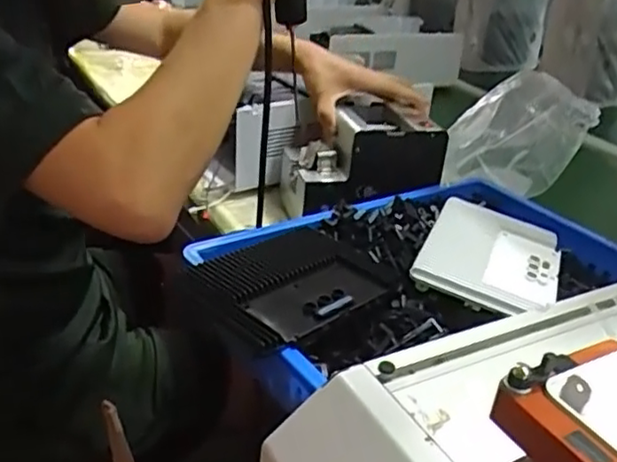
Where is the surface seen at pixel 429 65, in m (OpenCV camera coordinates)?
(0.270, -0.370, 1.461)

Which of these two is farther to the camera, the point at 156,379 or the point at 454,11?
the point at 454,11

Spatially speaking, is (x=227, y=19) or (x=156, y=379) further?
(x=156, y=379)

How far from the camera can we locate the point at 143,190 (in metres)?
0.551

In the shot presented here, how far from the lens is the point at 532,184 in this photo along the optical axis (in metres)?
0.899

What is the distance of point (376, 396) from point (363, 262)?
0.272m

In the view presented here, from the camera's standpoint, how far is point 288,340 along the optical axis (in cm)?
51.3

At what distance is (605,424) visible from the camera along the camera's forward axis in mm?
274

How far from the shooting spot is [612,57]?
1.443 metres

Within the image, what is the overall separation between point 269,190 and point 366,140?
0.670 ft

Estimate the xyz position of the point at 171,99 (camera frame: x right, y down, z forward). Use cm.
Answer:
(-10.9, -10.4, 52.1)

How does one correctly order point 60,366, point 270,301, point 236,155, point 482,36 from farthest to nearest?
point 482,36 > point 236,155 > point 60,366 > point 270,301

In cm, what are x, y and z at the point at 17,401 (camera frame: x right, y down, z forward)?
(-36.3, 21.2, 82.1)

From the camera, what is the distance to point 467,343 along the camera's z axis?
1.373 feet

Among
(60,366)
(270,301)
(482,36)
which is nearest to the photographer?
(270,301)

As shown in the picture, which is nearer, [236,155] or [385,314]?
[385,314]

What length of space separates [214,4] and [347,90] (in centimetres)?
31.1

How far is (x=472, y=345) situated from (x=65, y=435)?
64.2 centimetres

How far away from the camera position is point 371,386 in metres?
0.374

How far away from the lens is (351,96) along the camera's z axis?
2.844ft

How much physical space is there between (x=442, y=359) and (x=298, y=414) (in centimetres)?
9.6

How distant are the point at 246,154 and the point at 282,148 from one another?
0.186 feet

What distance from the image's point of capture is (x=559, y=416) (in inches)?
10.94
